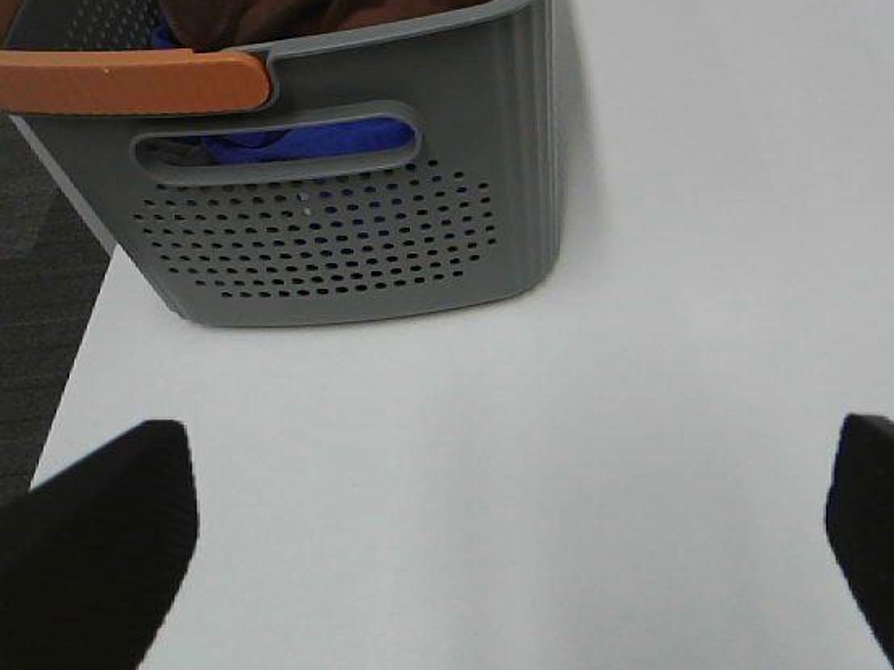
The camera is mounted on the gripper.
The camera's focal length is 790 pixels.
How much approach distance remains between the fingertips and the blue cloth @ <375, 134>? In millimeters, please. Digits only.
242
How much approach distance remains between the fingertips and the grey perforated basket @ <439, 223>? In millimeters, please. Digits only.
270
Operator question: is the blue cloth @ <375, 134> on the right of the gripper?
no
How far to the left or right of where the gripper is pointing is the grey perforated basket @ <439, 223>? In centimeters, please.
left: 3.2
